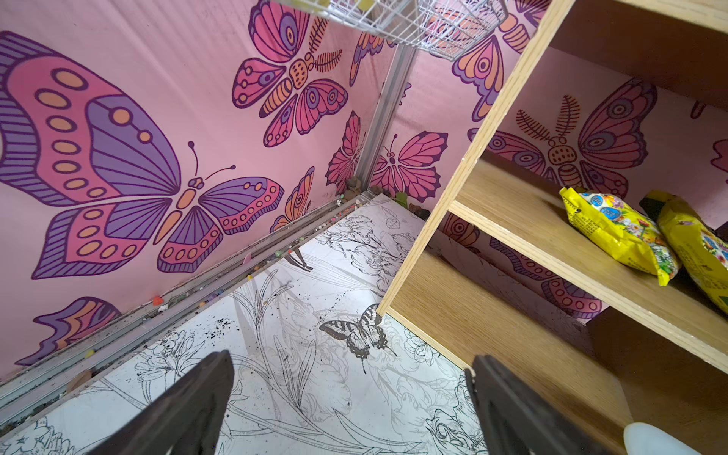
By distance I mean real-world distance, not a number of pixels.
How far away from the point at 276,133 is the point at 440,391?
1.164ft

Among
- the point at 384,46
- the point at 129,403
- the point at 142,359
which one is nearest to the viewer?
the point at 129,403

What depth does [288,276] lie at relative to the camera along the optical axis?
33.9cm

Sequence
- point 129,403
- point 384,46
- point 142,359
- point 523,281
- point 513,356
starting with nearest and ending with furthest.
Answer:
1. point 129,403
2. point 142,359
3. point 513,356
4. point 384,46
5. point 523,281

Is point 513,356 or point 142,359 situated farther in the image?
point 513,356

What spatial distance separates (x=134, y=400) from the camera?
7.91 inches

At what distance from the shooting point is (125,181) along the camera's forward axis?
21.7 cm

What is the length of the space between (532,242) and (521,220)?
0.036m

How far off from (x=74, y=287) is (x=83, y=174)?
10.4 cm

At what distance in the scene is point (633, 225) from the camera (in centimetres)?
23.5

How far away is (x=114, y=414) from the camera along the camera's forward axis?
0.193 meters

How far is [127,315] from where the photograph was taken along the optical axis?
0.285m

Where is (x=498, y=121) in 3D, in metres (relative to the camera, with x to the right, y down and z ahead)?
(0.111, -0.072, 0.193)

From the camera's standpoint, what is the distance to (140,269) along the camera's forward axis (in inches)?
10.75

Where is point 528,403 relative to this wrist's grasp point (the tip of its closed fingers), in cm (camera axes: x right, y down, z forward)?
(5.0, -0.3, -2.3)

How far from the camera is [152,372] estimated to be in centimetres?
21.8

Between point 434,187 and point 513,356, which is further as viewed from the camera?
point 434,187

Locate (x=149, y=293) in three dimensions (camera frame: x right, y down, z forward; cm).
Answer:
(-23.8, 7.7, 29.8)

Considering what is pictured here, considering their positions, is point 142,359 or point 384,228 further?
point 384,228

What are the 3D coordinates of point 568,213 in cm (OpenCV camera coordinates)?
(23.0, -1.0, 27.0)

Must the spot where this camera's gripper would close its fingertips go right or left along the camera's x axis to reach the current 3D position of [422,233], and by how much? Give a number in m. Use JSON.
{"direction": "right", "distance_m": 0.071}

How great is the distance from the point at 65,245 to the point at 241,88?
19.7cm

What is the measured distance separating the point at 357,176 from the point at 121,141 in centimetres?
46.8

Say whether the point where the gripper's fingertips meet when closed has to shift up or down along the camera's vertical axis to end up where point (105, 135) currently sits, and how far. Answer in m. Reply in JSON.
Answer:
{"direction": "up", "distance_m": 0.112}

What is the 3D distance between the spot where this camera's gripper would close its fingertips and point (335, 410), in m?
0.183

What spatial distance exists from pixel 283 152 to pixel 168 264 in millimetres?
196

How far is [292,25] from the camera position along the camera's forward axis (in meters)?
0.279
